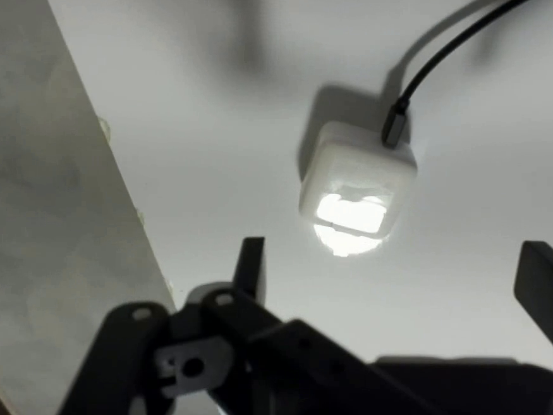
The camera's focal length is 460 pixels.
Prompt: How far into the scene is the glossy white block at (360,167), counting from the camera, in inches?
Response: The camera is 7.6 inches from the glossy white block at (360,167).

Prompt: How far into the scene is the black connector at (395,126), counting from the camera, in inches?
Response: The camera is 7.6 inches from the black connector at (395,126).

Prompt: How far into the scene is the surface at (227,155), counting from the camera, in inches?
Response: The camera is 9.2 inches from the surface at (227,155).

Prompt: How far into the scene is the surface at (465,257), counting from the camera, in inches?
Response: The camera is 9.7 inches from the surface at (465,257).

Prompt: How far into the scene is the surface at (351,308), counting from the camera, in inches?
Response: The camera is 10.9 inches from the surface at (351,308).

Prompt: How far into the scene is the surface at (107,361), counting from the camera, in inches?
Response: The camera is 3.7 inches from the surface at (107,361).

